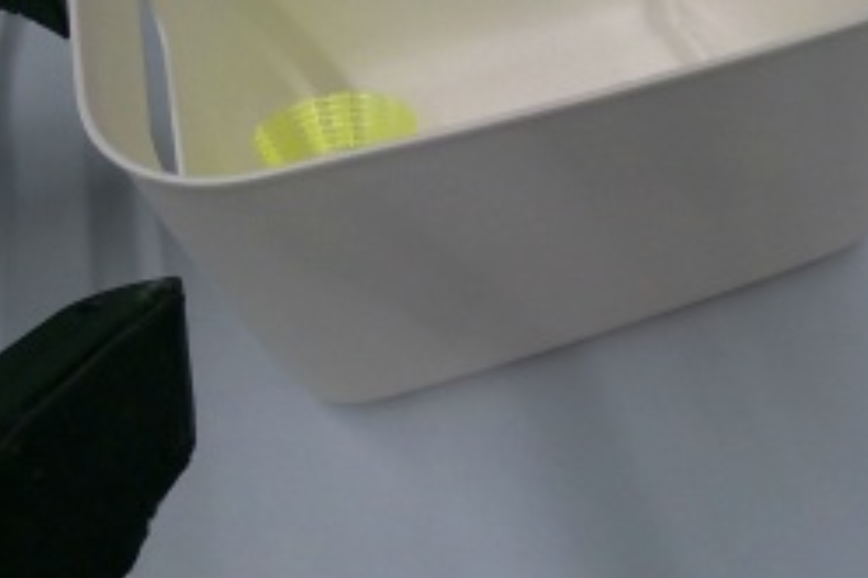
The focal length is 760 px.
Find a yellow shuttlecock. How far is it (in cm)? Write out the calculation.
Location: (344, 120)
Edge pixels: (257, 140), (404, 108)
Size in pixels = sqrt((404 - 257)^2 + (140 - 108)^2) = 150 px
Actual size ≈ 5.6 cm
Depth = focal length * actual size / size in pixels = 760 * 5.6 / 150 = 28.4 cm
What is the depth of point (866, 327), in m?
0.291
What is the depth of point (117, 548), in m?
0.071
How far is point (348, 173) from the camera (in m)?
0.157
